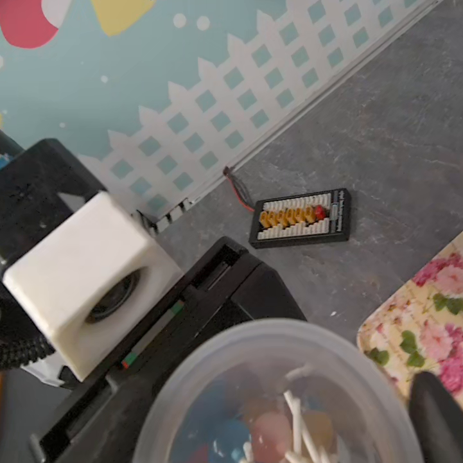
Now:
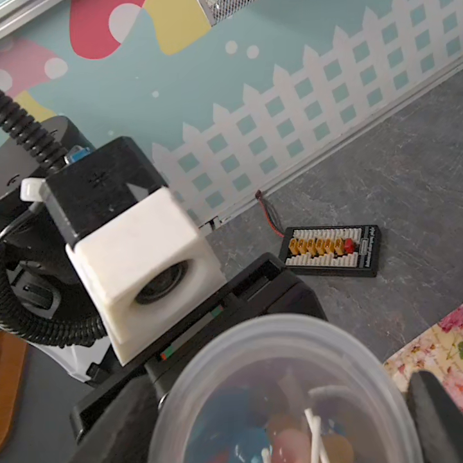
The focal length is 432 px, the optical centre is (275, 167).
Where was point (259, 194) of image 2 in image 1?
[226, 171]
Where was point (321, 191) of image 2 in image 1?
[288, 159]
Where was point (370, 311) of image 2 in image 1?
[345, 275]
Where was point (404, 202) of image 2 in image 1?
[371, 162]
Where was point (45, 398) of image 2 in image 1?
[26, 404]
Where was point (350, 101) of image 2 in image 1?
[310, 64]
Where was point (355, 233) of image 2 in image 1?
[325, 199]
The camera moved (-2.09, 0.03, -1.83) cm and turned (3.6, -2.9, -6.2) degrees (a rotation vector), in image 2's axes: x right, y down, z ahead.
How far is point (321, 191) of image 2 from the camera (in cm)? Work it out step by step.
In image 1: (288, 159)
Lens distortion: small
With the camera's turn undone = (288, 159) rotated by (-3.6, 2.9, 6.2) degrees = (309, 189)
Parallax in x = 309 - 321 = -12 px
Pixels from centre = 309 - 275 = 34 px
Depth = (focal length * move right - pixels from centre * move ahead) / parallax = (432 * (-2.09) - 34 * (-1.83)) / (-12) = (-902.88 - (-62.22)) / (-12) = -840.66 / (-12) = 70.1 cm
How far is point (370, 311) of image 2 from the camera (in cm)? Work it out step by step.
In image 1: (345, 275)
Lens distortion: small, but non-square pixels can throw off triangulation
Depth by eye ~ 53.9 cm
